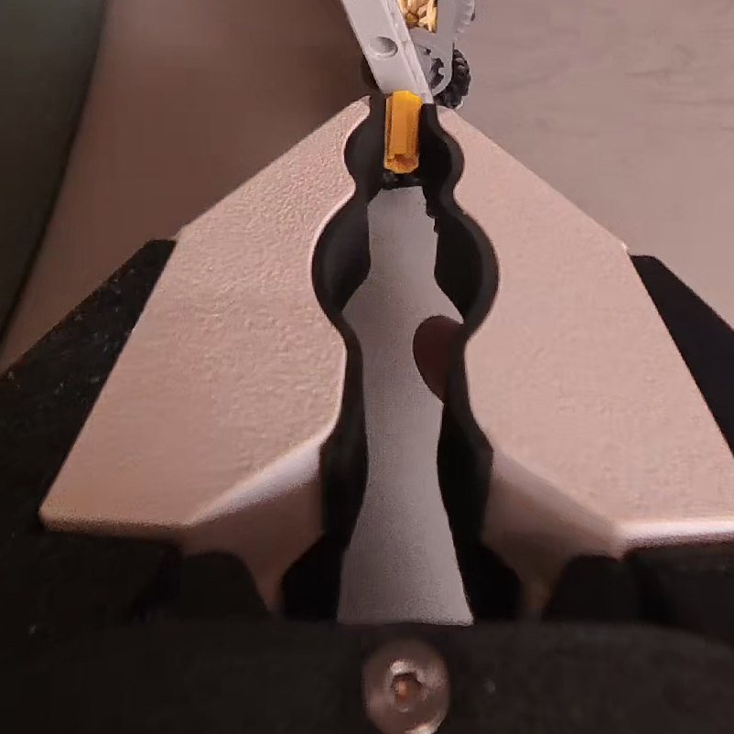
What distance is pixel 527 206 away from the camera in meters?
0.099

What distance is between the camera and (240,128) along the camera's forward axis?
231mm

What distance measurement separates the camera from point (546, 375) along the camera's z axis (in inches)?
3.12

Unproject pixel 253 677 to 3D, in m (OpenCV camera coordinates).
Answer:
(-0.007, 0.020, 0.058)

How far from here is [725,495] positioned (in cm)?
6.9

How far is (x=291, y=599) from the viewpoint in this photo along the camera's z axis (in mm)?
198

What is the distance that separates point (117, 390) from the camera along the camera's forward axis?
0.080 metres

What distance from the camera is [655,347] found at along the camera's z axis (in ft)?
0.266

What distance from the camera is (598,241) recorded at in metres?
0.094

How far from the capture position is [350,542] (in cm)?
19.6
